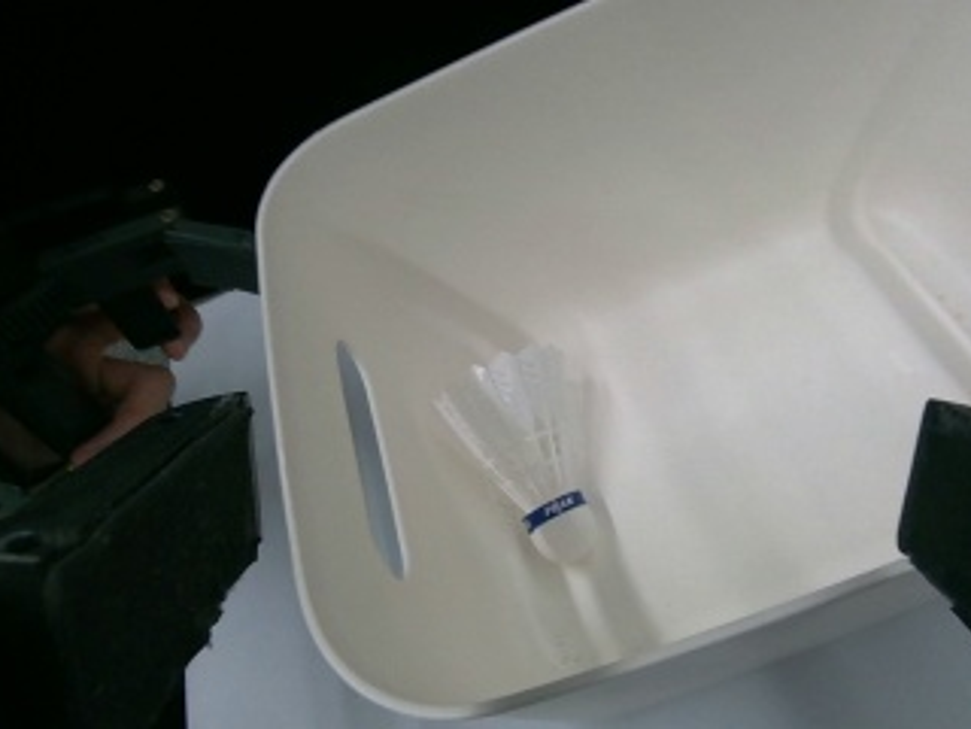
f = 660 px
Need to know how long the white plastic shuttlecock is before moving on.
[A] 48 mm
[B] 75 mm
[B]
